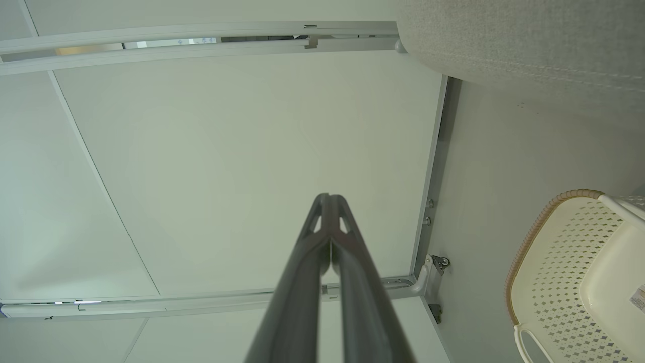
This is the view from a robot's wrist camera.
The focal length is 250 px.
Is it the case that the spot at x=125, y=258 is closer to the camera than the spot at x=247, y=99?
no
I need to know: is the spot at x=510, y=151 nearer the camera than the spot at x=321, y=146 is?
yes
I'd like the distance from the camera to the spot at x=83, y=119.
756 mm
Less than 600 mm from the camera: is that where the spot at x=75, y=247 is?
no
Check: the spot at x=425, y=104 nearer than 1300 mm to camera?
yes
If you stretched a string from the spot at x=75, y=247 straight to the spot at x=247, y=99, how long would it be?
962 mm
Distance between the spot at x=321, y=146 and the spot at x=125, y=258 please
945 mm
